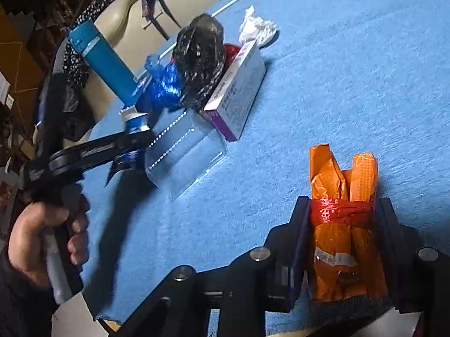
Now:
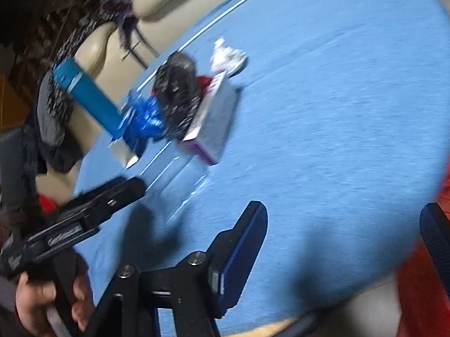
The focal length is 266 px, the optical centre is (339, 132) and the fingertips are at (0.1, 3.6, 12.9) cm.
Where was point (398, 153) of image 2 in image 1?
out of view
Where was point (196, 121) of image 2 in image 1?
[218, 91]
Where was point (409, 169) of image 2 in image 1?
out of view
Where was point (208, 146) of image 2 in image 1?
[230, 120]
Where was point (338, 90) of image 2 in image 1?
[383, 70]
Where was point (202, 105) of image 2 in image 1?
[226, 74]
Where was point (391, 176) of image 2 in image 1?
[443, 171]
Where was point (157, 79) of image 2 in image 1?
[178, 43]
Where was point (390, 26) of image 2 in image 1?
[439, 11]
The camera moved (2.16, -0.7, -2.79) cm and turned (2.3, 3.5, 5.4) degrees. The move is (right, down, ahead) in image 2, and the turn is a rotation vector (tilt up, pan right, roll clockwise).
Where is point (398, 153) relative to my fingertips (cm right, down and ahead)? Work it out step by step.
Match in image 1: out of view, so can't triangulate
Depth ≈ 19.9 cm
Right of the camera = (x − centre x) × depth ÷ focal length = (398 − 339) × 19.9 ÷ 266 = 4.4 cm
Down from the camera = (y − centre y) × depth ÷ focal length = (153 − 132) × 19.9 ÷ 266 = 1.6 cm
Offset = (right, down, depth) − fingertips = (4.4, 1.6, 19.9) − (0.1, 3.6, 12.9) = (4.3, -2.0, 7.0) cm
Between the fingers? no
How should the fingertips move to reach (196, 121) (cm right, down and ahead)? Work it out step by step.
Match in image 1: (218, 91)
Lens distortion: too large to triangulate
Depth ≈ 24.2 cm
Right of the camera ≈ -14.5 cm
Down from the camera ≈ -1.1 cm
Offset = (right, down, depth) − fingertips = (-14.5, -1.1, 24.2) − (0.1, 3.6, 12.9) = (-14.6, -4.7, 11.3) cm
Between the fingers? no
